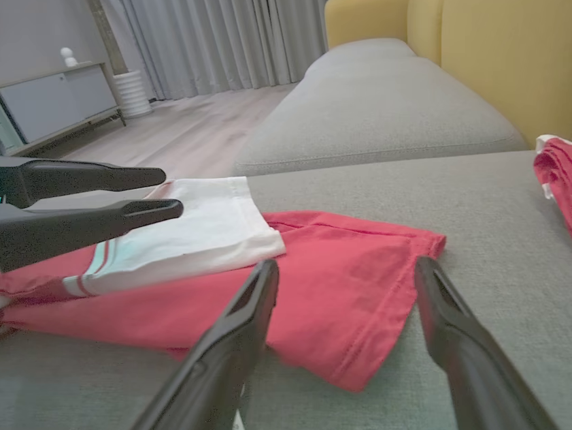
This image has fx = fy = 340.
measured distance the surface at [252, 429] to the red garment seen at [327, 296]: 74 mm
the red garment seen at [327, 296]/the surface at [456, 7] farther from lens: the surface at [456, 7]
camera depth of the surface at [239, 198]: 299 mm
the surface at [252, 429] vs the surface at [27, 43] nearer camera: the surface at [252, 429]
